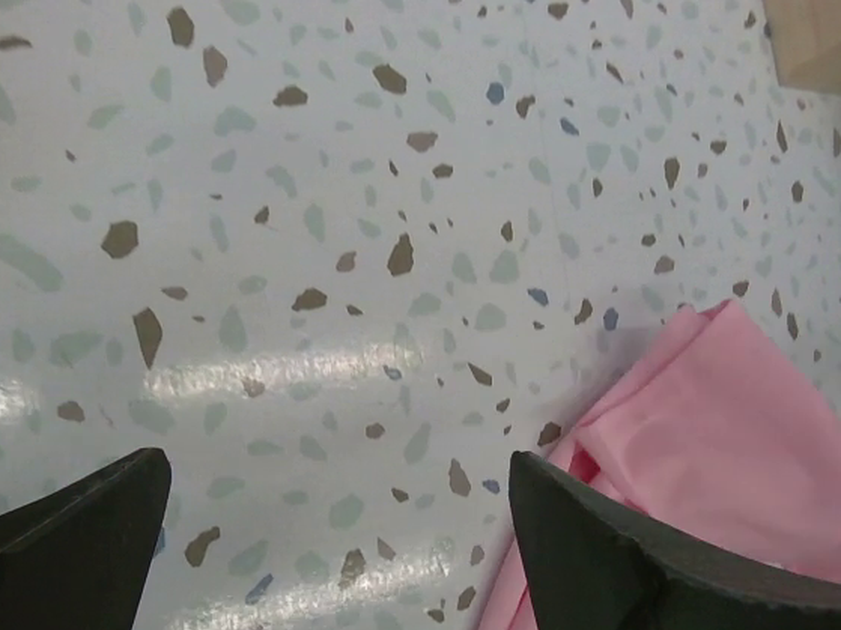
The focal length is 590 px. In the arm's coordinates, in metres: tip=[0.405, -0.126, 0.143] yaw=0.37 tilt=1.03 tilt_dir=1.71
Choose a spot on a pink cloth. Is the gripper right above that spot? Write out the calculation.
Pink cloth: at (712, 439)
Where the gripper would land: (242, 456)
Error right in the image ≈ 0.227 m
Error up in the image ≈ 0.010 m
Image right, in the arm's axes = (cos(yaw), sin(yaw)) = (cos(0.37), sin(0.37)) = (0.932, 0.362)
Image up, in the arm's axes = (-sin(yaw), cos(yaw)) = (-0.362, 0.932)
Move = error right · image right + error up · image up = 0.227 · (0.932, 0.362) + 0.010 · (-0.362, 0.932) = (0.208, 0.091) m
Goal = tip + move = (0.405, -0.126) + (0.208, 0.091) = (0.613, -0.035) m
Length of the move = √(0.208² + 0.091²) = 0.227 m
Lined up (within 0.02 m)? 0.227 ≥ 0.02, so no
